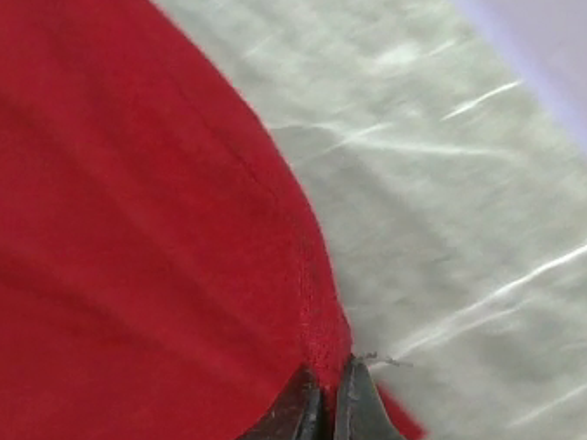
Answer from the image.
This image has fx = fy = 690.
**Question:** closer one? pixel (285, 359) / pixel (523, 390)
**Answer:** pixel (285, 359)

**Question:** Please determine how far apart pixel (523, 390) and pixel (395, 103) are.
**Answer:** 11.1 centimetres

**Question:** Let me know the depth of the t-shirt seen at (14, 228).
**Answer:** 21.2 centimetres

